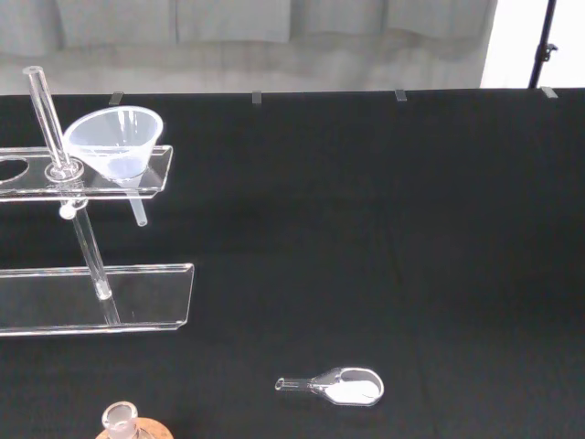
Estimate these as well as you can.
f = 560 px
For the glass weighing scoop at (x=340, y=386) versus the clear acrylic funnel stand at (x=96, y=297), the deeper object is the clear acrylic funnel stand.
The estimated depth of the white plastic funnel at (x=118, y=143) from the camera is 54.4 centimeters.
